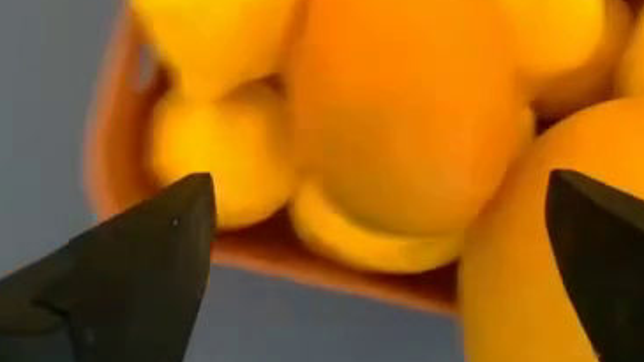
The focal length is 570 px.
Toward the orange fruit at (411, 113): must the yellow lemon at (223, 136) shift left or right in the frame?

right

Moving the gripper 90 millimetres ahead, are its fingertips left short of the yellow lemon at (223, 136)?

no

